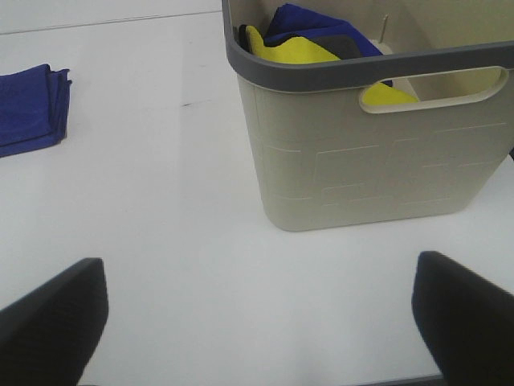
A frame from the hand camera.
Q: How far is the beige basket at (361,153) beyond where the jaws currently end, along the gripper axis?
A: 7.7 in along the approach axis.
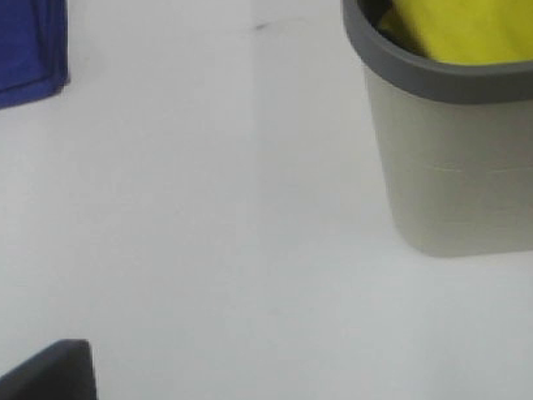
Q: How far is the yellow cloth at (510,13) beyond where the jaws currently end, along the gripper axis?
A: 12.8 in along the approach axis.
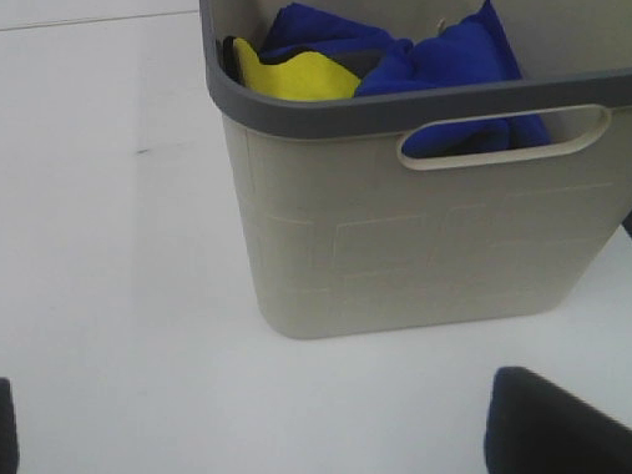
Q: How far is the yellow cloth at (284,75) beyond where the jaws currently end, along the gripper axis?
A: 17.0 in along the approach axis.
